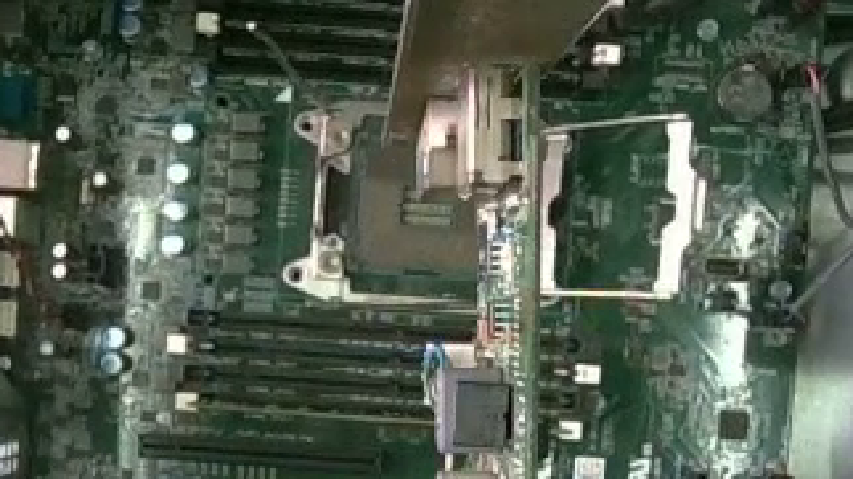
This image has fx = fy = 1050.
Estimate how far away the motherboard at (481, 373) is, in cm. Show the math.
True size ~ 29.5 cm
Opposite edges: (7, 363), (791, 380)
Apparent size = sqrt((791 - 7)**2 + (380 - 363)**2) = 784 px
Depth = focal length * true size / apparent size = 1050 * 29.5 / 784 = 39.5 cm
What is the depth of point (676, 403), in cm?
39.4
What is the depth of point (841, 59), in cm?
40.2
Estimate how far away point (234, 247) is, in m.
0.391
